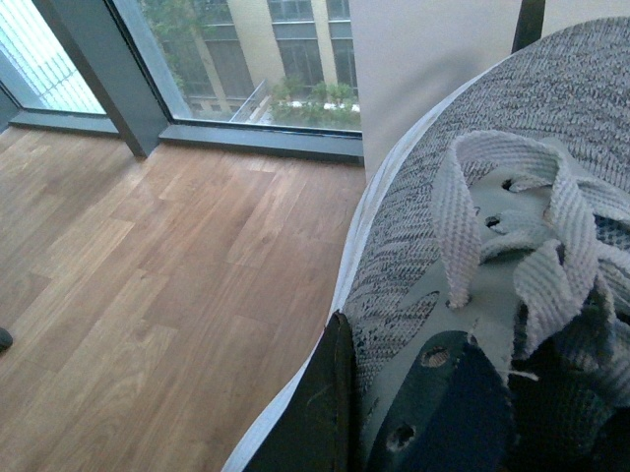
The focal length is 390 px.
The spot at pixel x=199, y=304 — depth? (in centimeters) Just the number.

95.1

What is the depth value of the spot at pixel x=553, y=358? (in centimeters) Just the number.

7.0

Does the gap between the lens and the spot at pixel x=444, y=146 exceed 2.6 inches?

yep

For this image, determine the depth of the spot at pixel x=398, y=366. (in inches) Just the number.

2.9

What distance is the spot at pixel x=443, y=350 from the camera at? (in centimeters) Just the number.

6.7

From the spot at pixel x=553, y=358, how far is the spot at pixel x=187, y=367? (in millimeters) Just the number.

881

